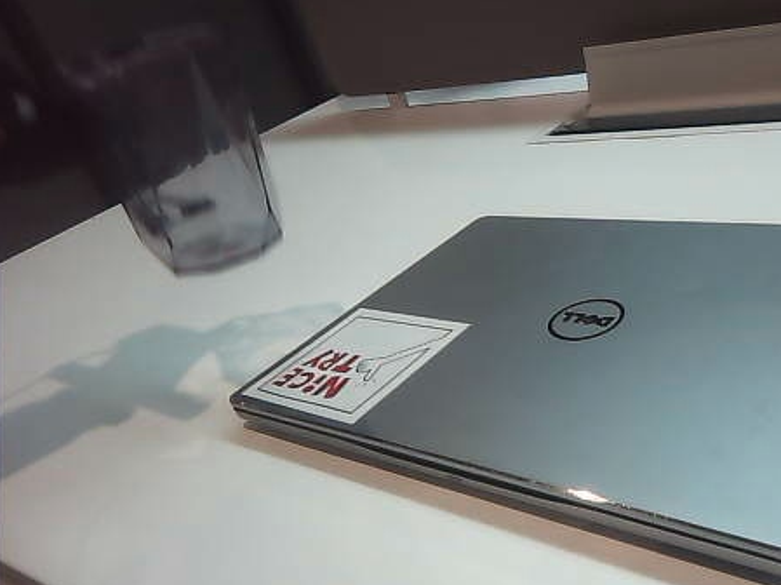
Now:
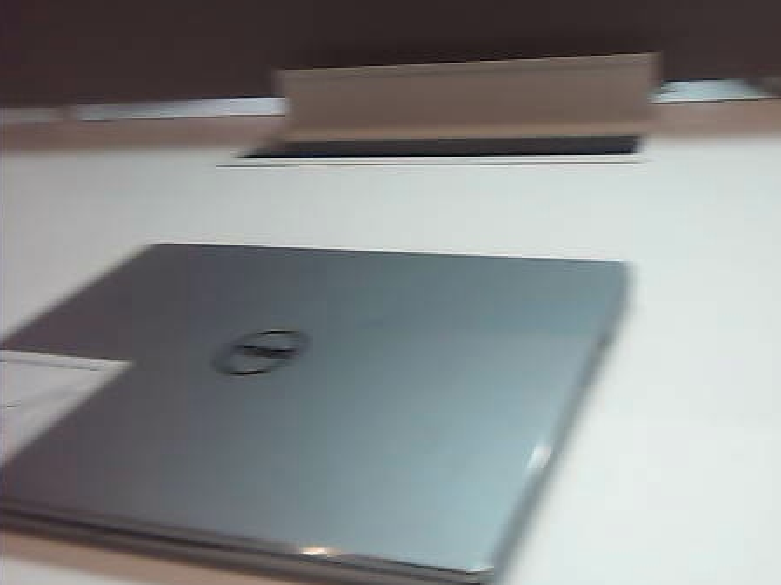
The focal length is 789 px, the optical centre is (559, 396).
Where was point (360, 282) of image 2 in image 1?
[677, 253]
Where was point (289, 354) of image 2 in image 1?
[612, 322]
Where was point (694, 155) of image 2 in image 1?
out of view
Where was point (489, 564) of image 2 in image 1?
out of view
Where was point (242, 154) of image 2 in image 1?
[550, 130]
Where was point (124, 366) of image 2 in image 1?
[466, 327]
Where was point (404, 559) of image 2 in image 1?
[743, 534]
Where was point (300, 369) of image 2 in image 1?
[622, 337]
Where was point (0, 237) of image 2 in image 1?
[352, 210]
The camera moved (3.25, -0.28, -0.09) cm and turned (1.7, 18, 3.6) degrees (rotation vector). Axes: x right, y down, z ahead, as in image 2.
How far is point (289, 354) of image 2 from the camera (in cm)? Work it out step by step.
Match in image 1: (612, 322)
Lens distortion: small
With the camera's turn undone = (612, 322) rotated by (-1.7, -18, -3.6) degrees = (356, 349)
Parallax in x = 356 - 289 = 67 px
Pixels from centre = 356 - 559 = -203 px
Depth = (focal length · move right - pixels from centre · move ahead) / parallax = (789 · 3.25 - (-203) · (-0.09)) / 67 = (2564.25 - 18.27) / 67 = 2545.98 / 67 = 38.0 cm
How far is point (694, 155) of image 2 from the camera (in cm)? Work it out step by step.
Match in image 1: out of view, so can't triangulate
Estimated depth ≈ 62.2 cm
